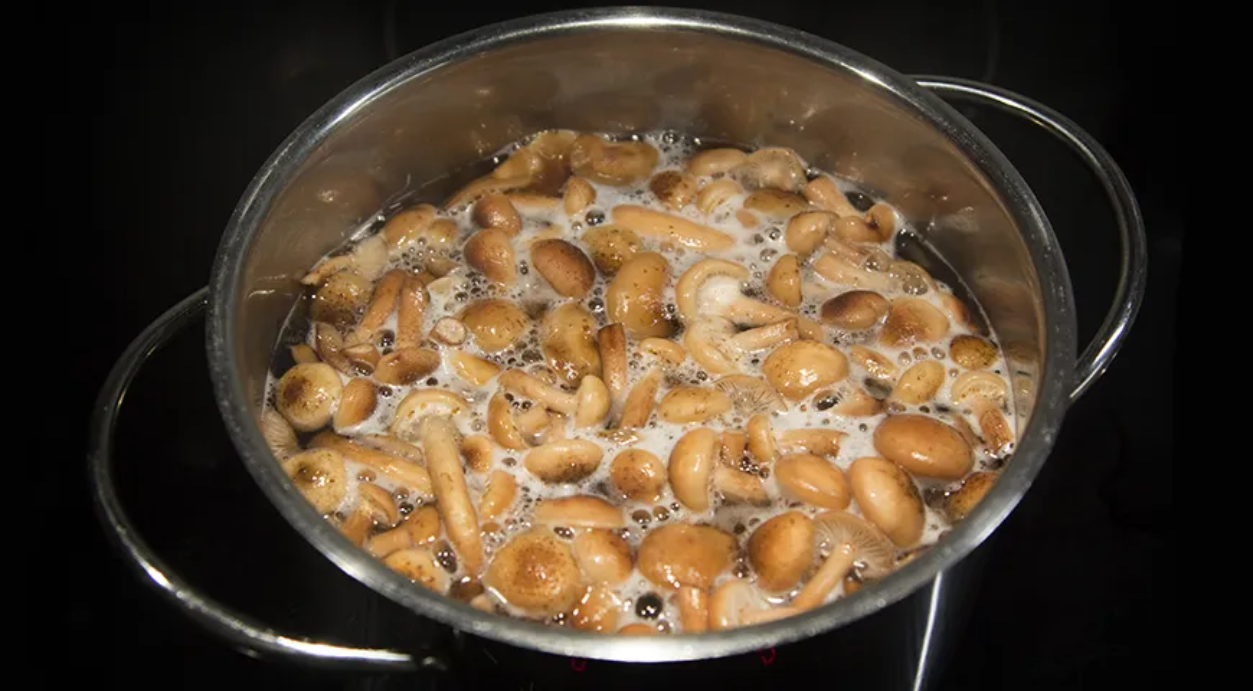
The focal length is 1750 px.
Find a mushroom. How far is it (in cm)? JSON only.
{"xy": [451, 488], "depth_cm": 45.7}
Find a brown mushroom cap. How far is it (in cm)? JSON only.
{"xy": [684, 554], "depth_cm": 44.3}
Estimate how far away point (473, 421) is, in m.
0.485
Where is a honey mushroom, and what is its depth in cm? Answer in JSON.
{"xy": [562, 400], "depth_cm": 48.4}
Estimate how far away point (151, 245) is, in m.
0.589
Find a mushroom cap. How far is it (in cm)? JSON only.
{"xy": [536, 573], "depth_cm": 44.1}
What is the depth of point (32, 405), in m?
0.552
